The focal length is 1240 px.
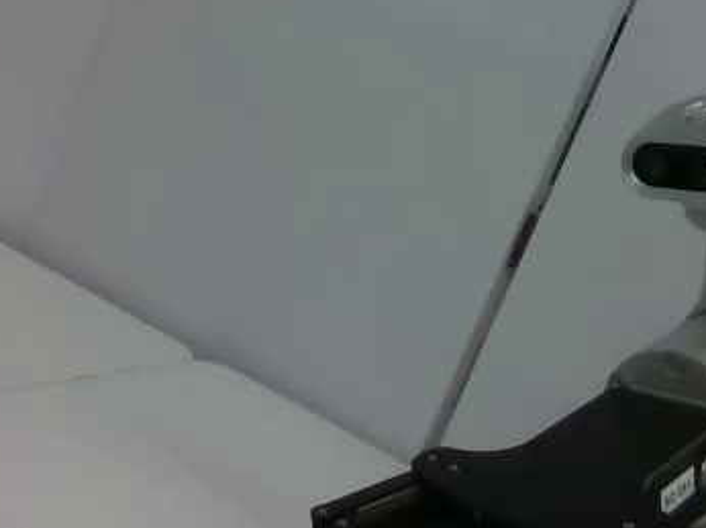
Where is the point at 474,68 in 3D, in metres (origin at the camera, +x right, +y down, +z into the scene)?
(0.087, -0.141, 0.888)

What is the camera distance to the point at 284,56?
93.8cm

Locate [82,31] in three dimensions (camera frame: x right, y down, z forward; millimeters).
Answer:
(-220, -189, 999)

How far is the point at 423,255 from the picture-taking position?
2.977ft

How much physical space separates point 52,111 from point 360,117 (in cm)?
27.0

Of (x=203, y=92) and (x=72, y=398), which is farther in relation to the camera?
(x=203, y=92)

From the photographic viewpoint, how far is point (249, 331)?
95.6 centimetres

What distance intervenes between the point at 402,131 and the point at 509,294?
142 millimetres

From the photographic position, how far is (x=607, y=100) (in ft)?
2.817

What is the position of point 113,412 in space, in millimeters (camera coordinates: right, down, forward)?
(-145, 90, 755)

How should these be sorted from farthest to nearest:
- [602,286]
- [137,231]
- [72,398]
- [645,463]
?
[137,231] > [602,286] > [72,398] > [645,463]

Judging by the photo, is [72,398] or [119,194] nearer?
[72,398]

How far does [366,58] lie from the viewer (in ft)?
3.004

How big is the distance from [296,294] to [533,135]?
0.215m

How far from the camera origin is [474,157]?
0.891 m

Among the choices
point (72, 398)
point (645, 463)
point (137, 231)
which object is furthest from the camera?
point (137, 231)

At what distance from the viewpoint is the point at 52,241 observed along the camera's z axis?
101.7 cm

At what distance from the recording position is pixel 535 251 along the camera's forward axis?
879 mm

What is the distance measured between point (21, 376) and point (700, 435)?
0.480 m

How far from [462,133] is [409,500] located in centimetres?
54.5

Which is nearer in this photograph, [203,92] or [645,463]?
[645,463]

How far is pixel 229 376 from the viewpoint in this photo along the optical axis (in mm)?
933

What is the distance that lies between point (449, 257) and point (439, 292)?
0.087 ft
